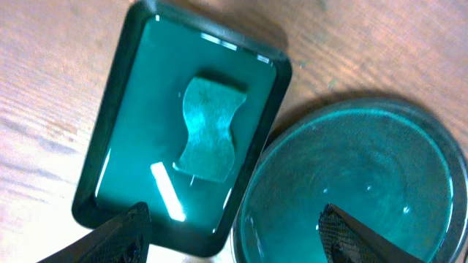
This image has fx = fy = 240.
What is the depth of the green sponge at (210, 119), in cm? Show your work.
Physical span ≈ 11.8 cm
Edge pixels: (200, 177), (217, 82)
Span in pixels = √((217 - 200)² + (177 - 82)²) = 97 px
Depth = focal length · physical span / span in pixels = 240 · 11.8 / 97 = 29.2 cm
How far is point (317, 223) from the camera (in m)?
0.35
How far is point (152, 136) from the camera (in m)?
0.31
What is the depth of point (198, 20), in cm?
26.5
